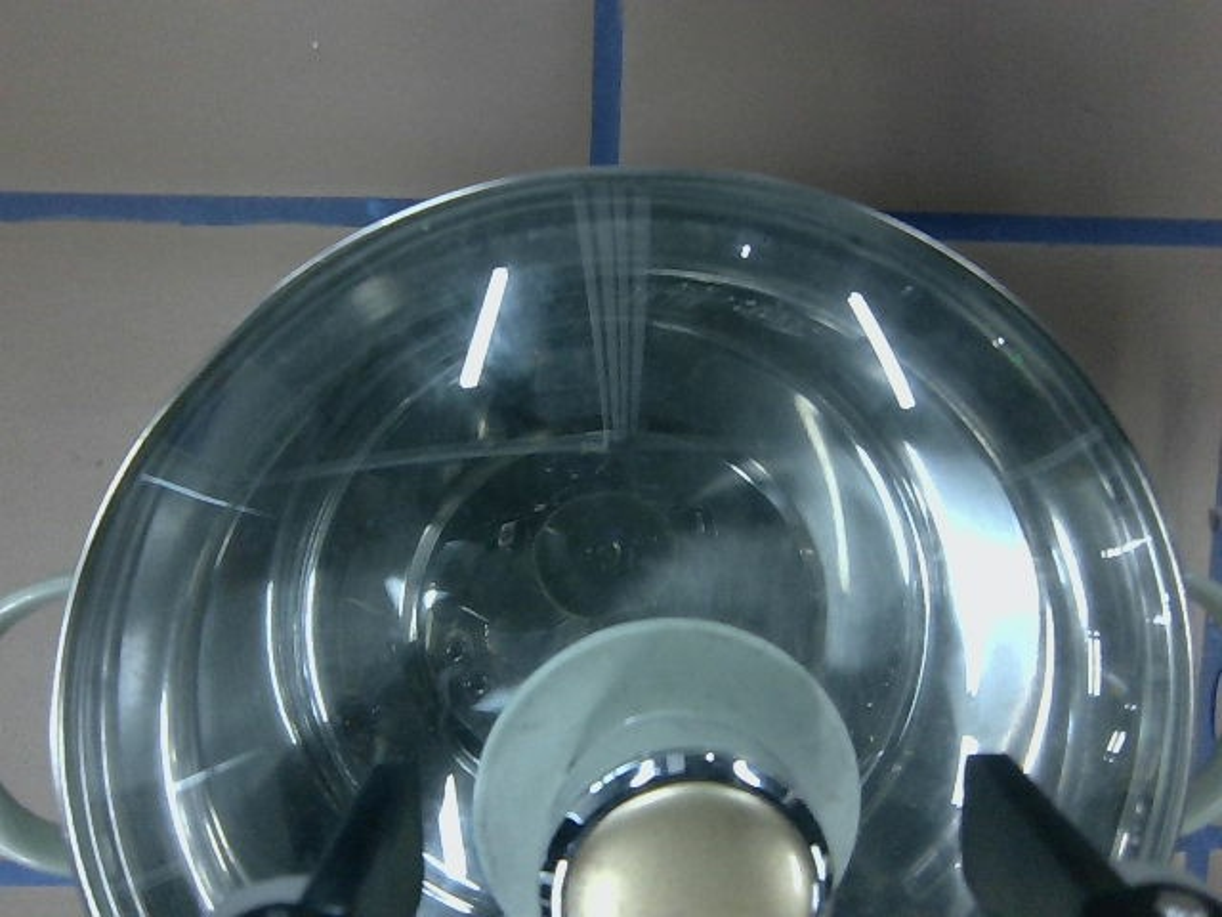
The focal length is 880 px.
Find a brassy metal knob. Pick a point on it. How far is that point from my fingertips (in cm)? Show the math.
Where the fingertips would meet: at (684, 778), depth: about 16.0 cm
Brassy metal knob: at (686, 870), depth: about 13.2 cm
Ahead = object depth - fingertip depth = 13.2 - 16.0 = -2.8 cm
Right of the fingertips: about -0.2 cm
Down from the fingertips: about 0.3 cm
Distance = sqrt(ahead^2 + right^2 + down^2) = sqrt((-2.8)^2 + (-0.2)^2 + 0.3^2) = 2.8 cm
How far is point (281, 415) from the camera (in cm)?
19.4
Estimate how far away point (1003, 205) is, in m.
0.315
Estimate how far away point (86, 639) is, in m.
0.179
